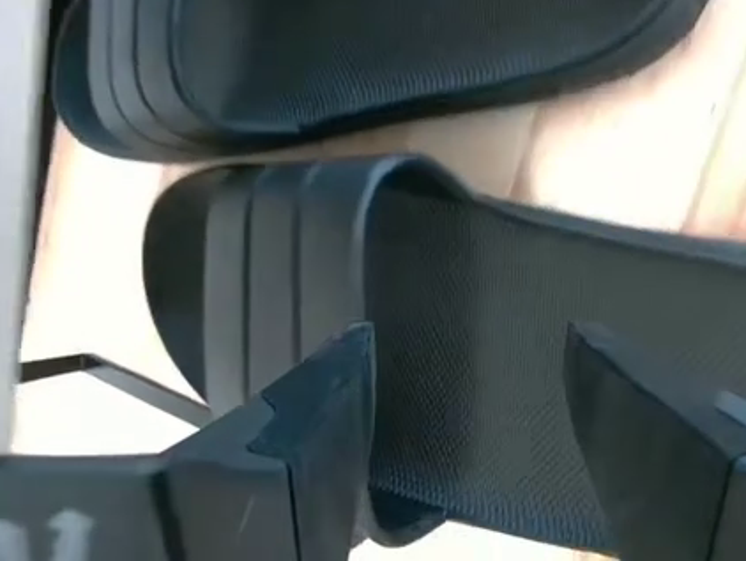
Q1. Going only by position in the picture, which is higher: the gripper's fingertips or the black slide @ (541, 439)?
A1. the gripper's fingertips

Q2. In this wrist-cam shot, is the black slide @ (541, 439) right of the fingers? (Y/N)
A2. Y

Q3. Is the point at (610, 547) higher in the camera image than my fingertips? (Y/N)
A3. N

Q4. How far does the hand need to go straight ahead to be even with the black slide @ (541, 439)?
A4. 4.0 centimetres

